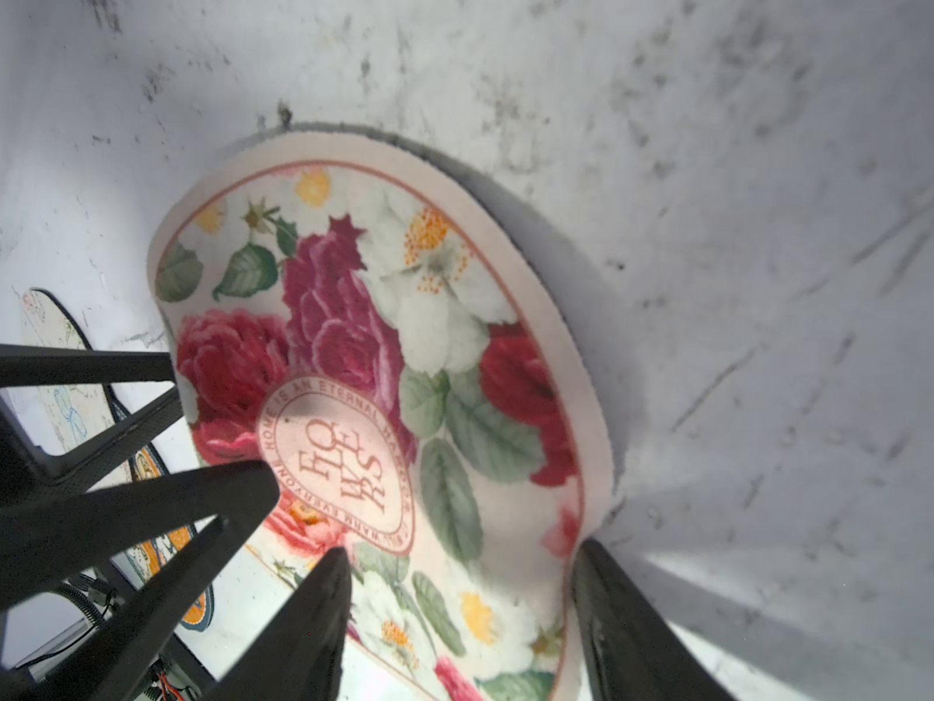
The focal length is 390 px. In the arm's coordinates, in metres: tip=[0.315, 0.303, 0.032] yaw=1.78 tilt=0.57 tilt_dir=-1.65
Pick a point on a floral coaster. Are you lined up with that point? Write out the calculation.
Floral coaster: at (391, 340)
Going straight down, the gripper lands at: (475, 551)
Error right in the image ≈ -0.025 m
Error up in the image ≈ 0.048 m
Image right, in the arm's axes = (cos(yaw), sin(yaw)) = (cos(1.78), sin(1.78)) = (-0.208, 0.978)
Image up, in the arm's axes = (-sin(yaw), cos(yaw)) = (-0.978, -0.208)
Move = error right × image right + error up × image up = -0.025 × (-0.208, 0.978) + 0.048 × (-0.978, -0.208) = (-0.042, -0.034) m
Goal = tip + move = (0.315, 0.303) + (-0.042, -0.034) = (0.273, 0.269) m
Distance to move = √((-0.042)² + (-0.034)²) = 0.054 m
Lined up (within 0.02 m)? 0.054 ≥ 0.02, so no
